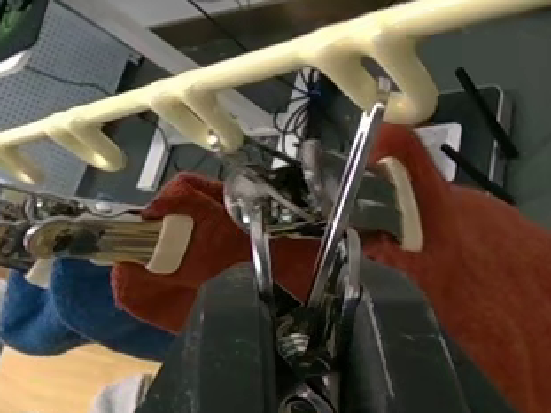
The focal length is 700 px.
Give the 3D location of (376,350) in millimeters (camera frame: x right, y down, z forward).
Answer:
(11, 16, 76)

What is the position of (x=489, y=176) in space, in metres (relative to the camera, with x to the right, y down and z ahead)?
(0.328, -0.046, 1.078)

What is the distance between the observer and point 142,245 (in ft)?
0.439

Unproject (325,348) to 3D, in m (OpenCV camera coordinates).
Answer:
(0.006, 0.018, 0.088)

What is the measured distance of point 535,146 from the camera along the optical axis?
1099 millimetres

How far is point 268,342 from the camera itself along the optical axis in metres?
0.077

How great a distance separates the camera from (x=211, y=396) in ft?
0.222

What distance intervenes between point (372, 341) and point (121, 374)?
47.0 cm

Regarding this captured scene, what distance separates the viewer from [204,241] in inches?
5.16

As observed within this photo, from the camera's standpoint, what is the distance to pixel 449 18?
83 millimetres

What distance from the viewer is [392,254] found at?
0.426ft

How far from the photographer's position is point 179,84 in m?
0.113

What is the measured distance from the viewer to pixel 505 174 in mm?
1112
